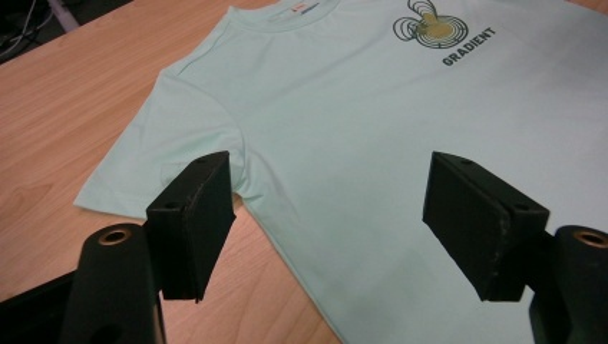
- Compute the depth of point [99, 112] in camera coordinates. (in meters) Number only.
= 0.266
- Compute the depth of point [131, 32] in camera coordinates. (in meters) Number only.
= 0.325
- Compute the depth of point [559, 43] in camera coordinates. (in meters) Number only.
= 0.268
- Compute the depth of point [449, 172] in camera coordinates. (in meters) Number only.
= 0.093
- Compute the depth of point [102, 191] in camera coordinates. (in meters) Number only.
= 0.221
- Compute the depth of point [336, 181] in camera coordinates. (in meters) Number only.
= 0.214
